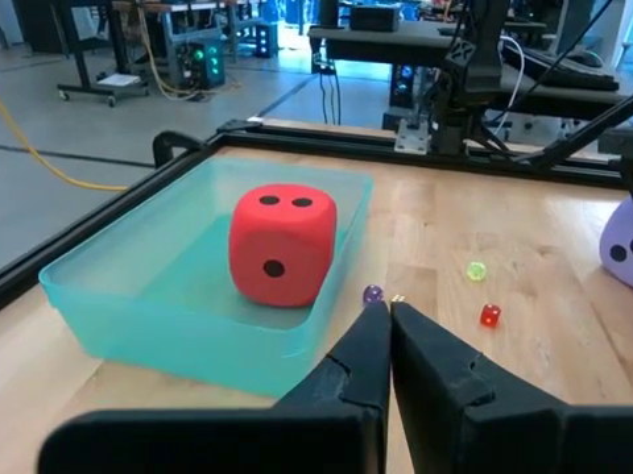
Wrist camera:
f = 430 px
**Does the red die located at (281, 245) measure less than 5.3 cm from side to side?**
No.

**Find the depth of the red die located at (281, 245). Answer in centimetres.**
Roughly 31.5 cm.

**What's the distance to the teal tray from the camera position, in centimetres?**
Roughly 26.6 cm.

